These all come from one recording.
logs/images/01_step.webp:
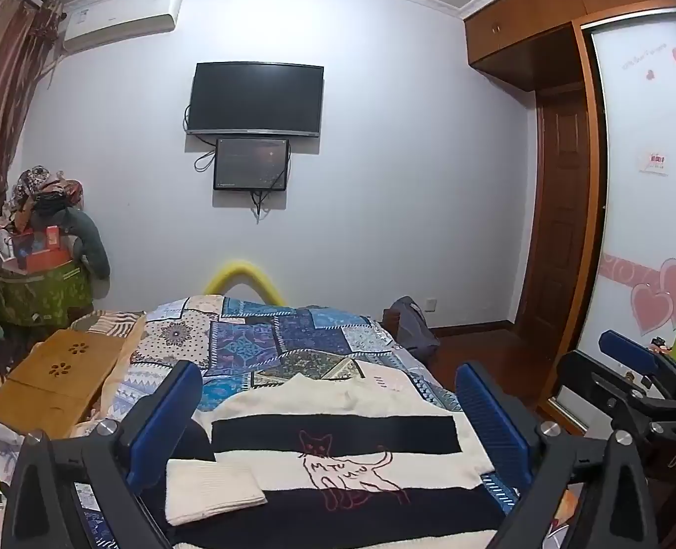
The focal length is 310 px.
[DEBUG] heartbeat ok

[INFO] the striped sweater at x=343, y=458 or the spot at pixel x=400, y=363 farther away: the spot at pixel x=400, y=363
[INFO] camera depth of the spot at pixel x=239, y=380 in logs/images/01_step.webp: 0.61 metres
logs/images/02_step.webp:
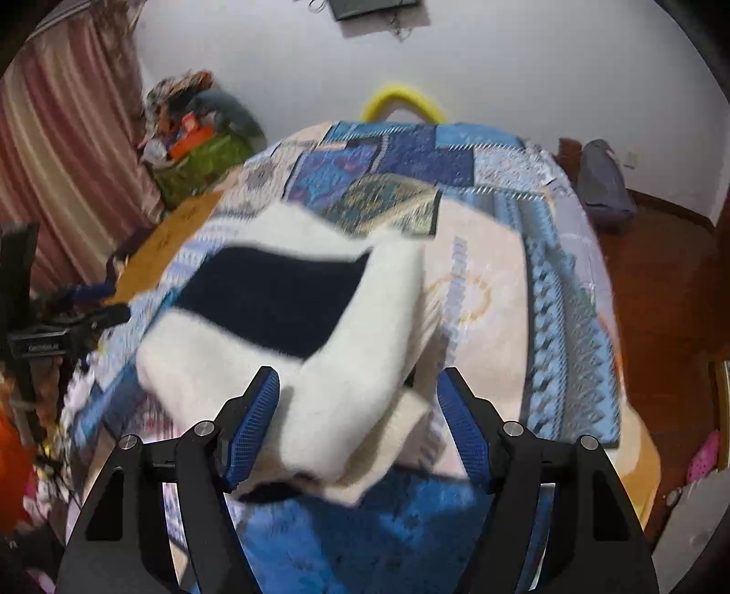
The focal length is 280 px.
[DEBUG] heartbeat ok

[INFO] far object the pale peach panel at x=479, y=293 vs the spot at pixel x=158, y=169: the spot at pixel x=158, y=169
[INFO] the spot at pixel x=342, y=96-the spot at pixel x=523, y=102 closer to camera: the spot at pixel x=523, y=102
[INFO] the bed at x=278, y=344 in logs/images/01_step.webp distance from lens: 0.86 metres
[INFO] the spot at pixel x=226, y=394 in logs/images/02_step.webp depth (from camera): 0.14 metres
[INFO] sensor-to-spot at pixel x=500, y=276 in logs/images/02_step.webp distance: 0.23 metres
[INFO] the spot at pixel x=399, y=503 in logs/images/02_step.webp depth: 0.16 metres
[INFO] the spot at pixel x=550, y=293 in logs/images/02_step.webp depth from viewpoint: 0.20 metres
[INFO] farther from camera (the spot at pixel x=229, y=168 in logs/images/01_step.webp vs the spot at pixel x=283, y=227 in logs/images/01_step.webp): the spot at pixel x=283, y=227 in logs/images/01_step.webp
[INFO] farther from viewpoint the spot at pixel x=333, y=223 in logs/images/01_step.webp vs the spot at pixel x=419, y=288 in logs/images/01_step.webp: the spot at pixel x=419, y=288 in logs/images/01_step.webp
